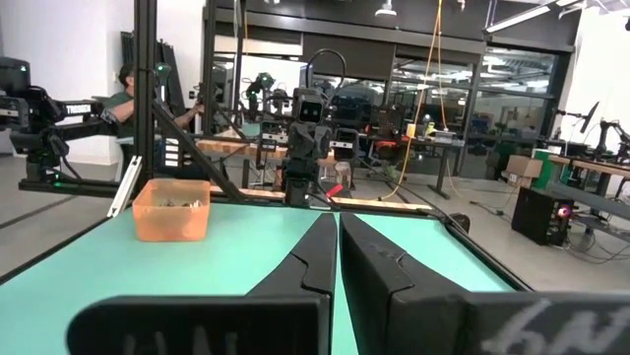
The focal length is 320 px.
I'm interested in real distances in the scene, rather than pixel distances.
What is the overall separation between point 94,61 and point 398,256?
4.491 metres

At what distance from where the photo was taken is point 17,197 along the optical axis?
8.971 ft

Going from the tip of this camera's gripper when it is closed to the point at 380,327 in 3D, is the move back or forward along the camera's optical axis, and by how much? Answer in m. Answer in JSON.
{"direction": "back", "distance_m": 0.042}

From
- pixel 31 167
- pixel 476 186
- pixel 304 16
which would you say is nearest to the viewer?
pixel 31 167

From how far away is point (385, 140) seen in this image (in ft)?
12.717

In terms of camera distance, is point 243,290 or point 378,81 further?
point 378,81

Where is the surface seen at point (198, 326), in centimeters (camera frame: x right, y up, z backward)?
(-1.3, -1.7, -3.5)

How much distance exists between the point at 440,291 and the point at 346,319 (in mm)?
382

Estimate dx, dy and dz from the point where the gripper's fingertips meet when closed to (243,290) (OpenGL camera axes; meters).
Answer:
(-0.106, -0.141, -0.332)

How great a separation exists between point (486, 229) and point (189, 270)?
321.6cm

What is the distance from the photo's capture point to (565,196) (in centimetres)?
288.3

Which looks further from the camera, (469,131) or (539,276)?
(469,131)

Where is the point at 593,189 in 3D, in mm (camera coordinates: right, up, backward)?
(2775, -149, -3129)

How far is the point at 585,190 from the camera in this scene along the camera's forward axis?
9.867 ft

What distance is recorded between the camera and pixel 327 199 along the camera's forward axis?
794 millimetres

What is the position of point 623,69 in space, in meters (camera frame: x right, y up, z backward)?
(3.471, 1.170, -3.539)

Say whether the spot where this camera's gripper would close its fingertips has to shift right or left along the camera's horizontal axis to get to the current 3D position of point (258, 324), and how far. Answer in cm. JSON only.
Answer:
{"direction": "left", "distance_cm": 1.6}

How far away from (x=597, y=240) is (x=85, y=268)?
401.7cm

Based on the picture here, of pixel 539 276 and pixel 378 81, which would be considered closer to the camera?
pixel 539 276

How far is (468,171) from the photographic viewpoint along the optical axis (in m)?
4.974

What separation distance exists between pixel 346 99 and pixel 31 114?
12.477ft

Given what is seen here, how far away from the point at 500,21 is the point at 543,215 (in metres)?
2.904

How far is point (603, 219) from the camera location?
295.0 centimetres

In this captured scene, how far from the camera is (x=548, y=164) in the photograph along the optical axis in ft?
12.051

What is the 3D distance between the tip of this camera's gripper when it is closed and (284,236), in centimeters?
52.7

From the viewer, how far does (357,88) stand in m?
4.370

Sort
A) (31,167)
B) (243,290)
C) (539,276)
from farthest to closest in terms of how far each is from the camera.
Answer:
(539,276) > (31,167) > (243,290)
